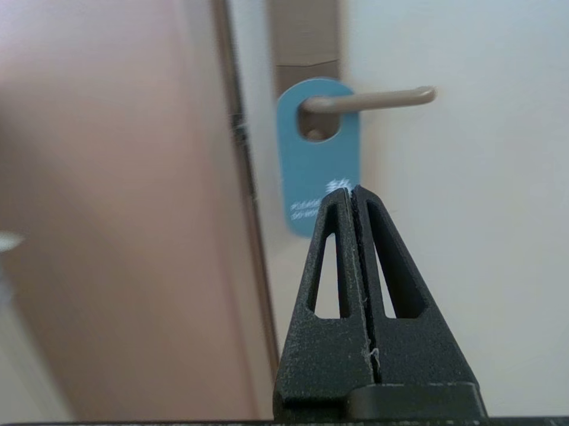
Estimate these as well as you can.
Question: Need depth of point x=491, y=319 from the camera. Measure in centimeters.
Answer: 64.6 centimeters

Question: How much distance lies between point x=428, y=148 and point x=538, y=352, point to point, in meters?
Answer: 0.519 meters

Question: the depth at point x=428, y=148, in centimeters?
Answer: 49.1 centimeters

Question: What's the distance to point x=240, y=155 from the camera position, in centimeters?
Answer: 46.5 centimeters

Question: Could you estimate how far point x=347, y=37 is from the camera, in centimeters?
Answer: 42.1 centimeters

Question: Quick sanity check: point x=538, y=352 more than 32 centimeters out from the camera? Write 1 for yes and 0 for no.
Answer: 1

